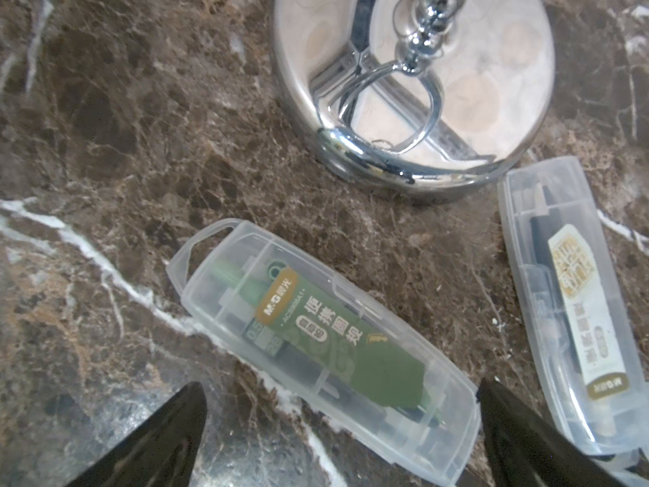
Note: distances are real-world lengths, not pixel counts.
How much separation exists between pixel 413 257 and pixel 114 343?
0.439 feet

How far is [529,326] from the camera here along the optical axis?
124 mm

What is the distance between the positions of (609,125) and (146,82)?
0.25 m

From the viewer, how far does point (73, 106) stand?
12.7 centimetres

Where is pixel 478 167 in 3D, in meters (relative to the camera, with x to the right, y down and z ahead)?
(0.072, -0.033, 0.123)

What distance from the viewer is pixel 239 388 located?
118 mm

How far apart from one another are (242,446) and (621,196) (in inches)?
9.17

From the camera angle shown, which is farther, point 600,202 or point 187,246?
point 600,202

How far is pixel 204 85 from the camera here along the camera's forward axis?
0.13 metres

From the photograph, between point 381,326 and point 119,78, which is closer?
point 381,326

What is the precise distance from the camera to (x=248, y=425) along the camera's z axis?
0.12 metres

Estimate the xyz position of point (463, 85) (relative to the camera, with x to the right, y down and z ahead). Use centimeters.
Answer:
(6.6, -7.0, 12.5)

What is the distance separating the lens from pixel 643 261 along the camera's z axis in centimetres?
14.3

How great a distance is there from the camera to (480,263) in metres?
0.13

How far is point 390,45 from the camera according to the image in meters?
0.12

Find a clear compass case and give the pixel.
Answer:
(325, 337)

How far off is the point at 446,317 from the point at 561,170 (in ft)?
0.29
